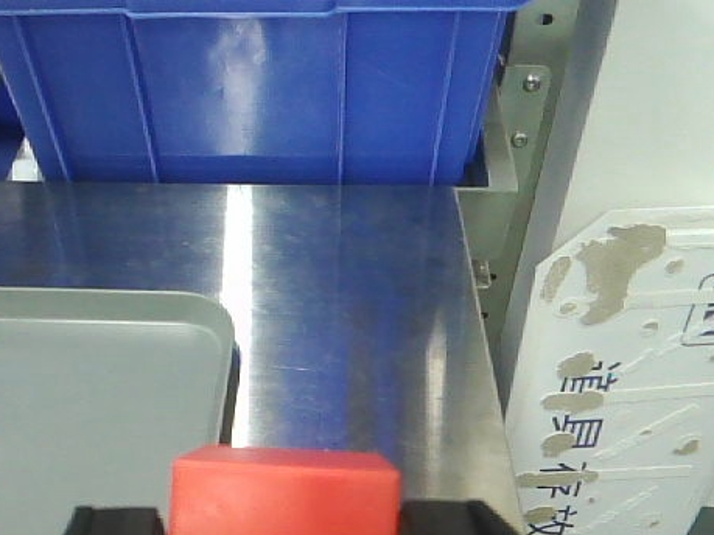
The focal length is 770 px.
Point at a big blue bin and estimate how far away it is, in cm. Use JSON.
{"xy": [266, 92], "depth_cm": 51.7}
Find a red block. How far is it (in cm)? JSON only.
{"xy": [280, 532], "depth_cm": 10.5}
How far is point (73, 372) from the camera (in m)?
0.41
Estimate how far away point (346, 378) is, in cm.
41.0
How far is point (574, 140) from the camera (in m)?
0.77
